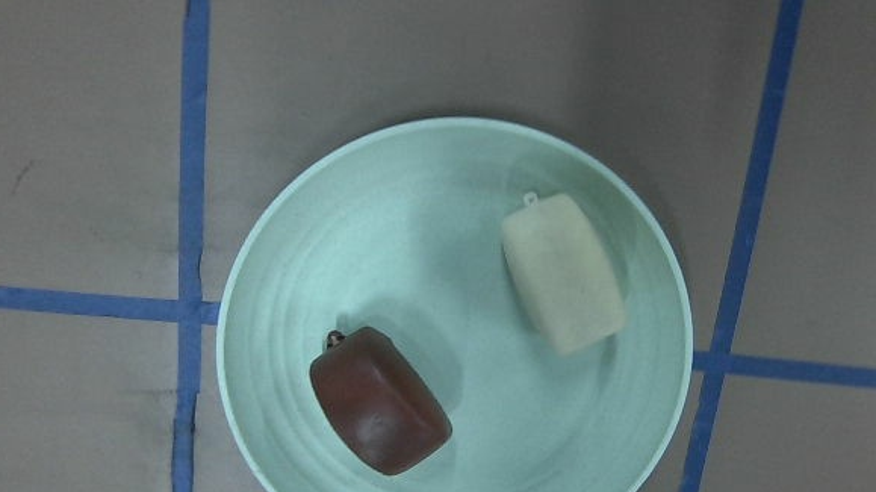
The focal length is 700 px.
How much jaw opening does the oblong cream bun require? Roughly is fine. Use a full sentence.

The oblong cream bun is approximately 4 centimeters in width.

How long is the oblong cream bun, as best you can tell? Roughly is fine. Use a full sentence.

The maximum extent of the oblong cream bun is roughly 7 centimeters.

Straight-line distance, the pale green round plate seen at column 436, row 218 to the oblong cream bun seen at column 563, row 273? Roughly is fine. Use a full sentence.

From the pale green round plate to the oblong cream bun it is 6 centimeters.

